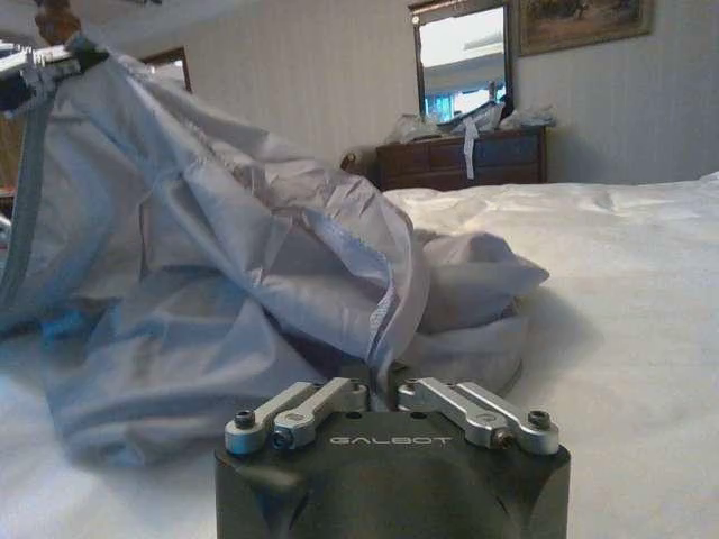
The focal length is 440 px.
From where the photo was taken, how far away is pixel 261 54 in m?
4.051

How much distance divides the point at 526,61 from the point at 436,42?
685 millimetres

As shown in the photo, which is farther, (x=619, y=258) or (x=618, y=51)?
(x=618, y=51)

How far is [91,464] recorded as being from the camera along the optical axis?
0.801 ft

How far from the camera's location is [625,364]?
10.86 inches

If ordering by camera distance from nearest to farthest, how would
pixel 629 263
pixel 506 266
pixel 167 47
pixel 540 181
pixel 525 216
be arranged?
1. pixel 506 266
2. pixel 629 263
3. pixel 525 216
4. pixel 540 181
5. pixel 167 47

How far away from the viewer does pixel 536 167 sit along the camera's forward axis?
286.4 cm

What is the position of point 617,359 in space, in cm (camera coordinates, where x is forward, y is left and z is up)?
(28.3, -17.1, -5.6)

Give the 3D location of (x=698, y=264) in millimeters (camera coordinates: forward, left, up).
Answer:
(442, -349, 10)

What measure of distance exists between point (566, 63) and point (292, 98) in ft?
7.481

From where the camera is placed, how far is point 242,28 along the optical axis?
405.7cm

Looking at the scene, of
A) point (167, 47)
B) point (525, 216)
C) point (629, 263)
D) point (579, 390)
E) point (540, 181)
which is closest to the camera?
point (579, 390)

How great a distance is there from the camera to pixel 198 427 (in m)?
0.237

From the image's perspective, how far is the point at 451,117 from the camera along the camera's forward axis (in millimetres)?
3159

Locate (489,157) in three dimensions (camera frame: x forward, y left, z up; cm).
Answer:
(297.4, -91.5, 79.0)

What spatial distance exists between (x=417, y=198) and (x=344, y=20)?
9.217ft

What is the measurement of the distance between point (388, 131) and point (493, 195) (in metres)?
2.562

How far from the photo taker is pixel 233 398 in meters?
0.237

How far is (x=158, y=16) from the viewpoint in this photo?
4409mm

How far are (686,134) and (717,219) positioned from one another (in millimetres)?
2958

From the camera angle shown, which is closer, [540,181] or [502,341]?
[502,341]

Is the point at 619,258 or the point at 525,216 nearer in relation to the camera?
the point at 619,258

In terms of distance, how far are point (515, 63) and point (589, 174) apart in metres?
0.976
